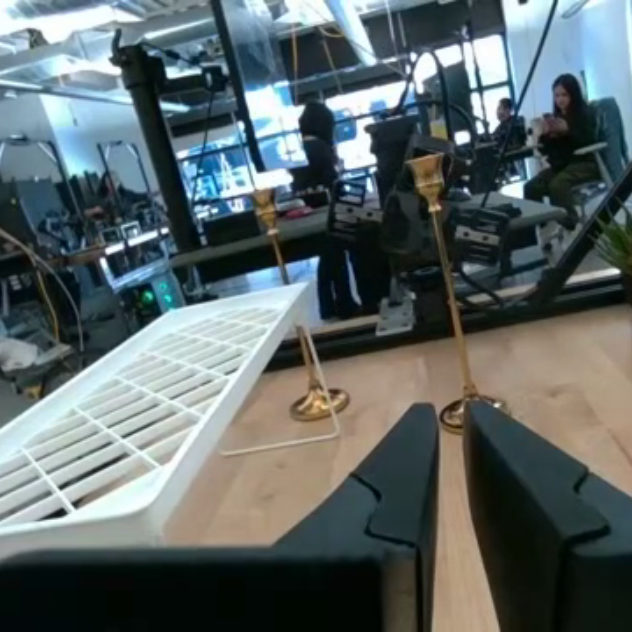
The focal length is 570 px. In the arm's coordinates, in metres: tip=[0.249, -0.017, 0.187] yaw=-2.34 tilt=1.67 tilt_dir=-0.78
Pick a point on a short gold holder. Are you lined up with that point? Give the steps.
Short gold holder: pixel (450, 413)
Spot straight below the gripper: below the picture
Gap right in the picture ~ 0.006 m
Gap up in the picture ~ 0.408 m
Picture right, in the arm's axes = (cos(yaw), sin(yaw)) = (cos(-2.34), sin(-2.34)) = (-0.696, -0.718)
Picture up, in the arm's axes = (-sin(yaw), cos(yaw)) = (0.718, -0.696)
Move = gap right * picture right + gap up * picture up = 0.006 * (-0.696, -0.718) + 0.408 * (0.718, -0.696) = (0.289, -0.288) m
New position = tip + move = (0.249, -0.017) + (0.289, -0.288) = (0.538, -0.305) m
Distance to move = sqrt(0.289**2 + (-0.288)**2) = 0.408 m
Lined up (within 0.02 m)? 0.408 >= 0.02, so no
